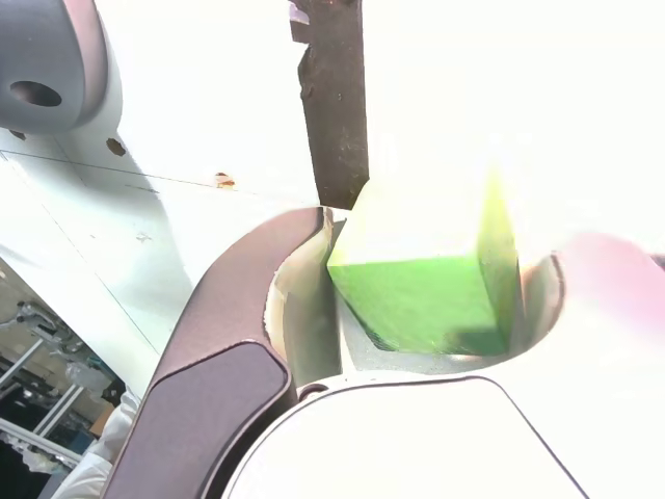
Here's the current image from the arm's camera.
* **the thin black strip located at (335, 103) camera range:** 11.9 centimetres
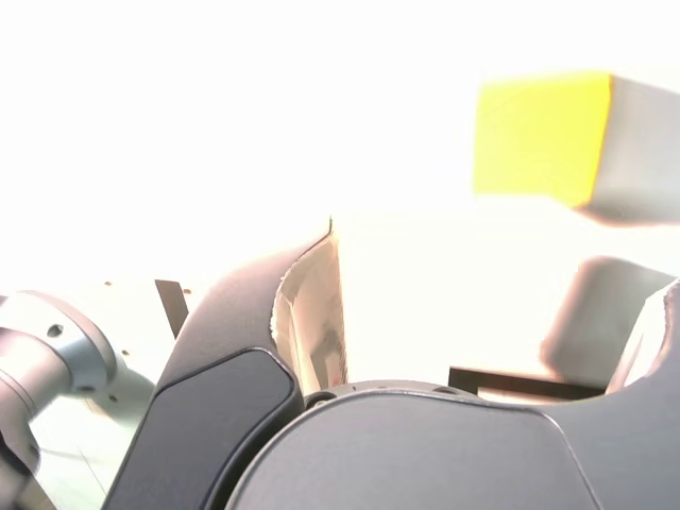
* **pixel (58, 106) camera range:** 22.7 centimetres
